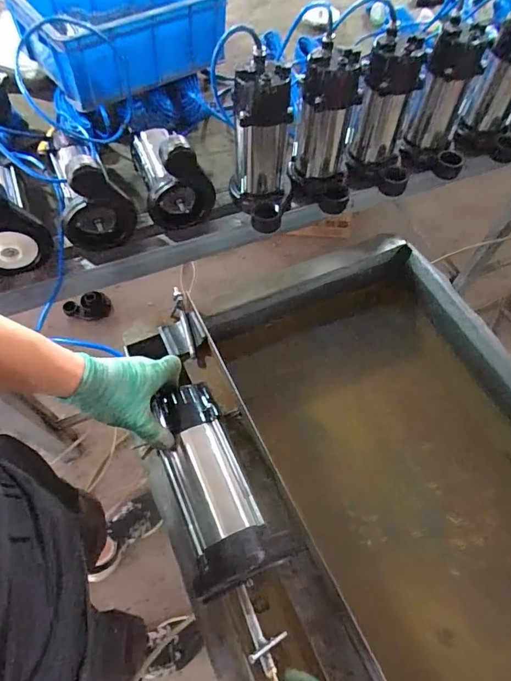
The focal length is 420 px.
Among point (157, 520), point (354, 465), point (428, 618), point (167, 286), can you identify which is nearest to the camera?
point (428, 618)

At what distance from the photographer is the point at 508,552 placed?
0.718 metres

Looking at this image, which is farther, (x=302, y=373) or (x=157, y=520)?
(x=157, y=520)

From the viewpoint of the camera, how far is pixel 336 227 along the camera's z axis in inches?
71.13

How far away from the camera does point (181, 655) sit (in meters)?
1.043

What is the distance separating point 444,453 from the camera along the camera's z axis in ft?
2.587

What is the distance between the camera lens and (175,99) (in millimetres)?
912

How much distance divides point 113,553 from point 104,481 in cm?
23.8

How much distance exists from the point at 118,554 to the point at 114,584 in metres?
0.136

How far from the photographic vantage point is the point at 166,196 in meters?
0.748

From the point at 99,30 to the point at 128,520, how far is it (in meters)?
1.192

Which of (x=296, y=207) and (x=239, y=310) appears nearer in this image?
(x=239, y=310)

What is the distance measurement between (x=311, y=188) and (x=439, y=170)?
31.0cm

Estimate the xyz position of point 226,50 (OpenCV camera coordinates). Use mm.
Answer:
(-77, -755, 1086)

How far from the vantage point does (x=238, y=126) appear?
0.683m

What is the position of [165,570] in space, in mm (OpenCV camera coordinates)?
(-268, 685, 1242)

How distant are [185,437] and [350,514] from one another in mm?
400

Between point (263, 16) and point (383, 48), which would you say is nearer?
point (383, 48)

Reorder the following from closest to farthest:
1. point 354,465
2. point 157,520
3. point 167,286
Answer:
point 354,465, point 157,520, point 167,286

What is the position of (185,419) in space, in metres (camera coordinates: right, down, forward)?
(-0.086, 0.097, 0.515)

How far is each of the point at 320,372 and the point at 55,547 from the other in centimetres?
56.6

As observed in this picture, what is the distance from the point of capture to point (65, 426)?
1.240 m

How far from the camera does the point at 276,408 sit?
826 millimetres
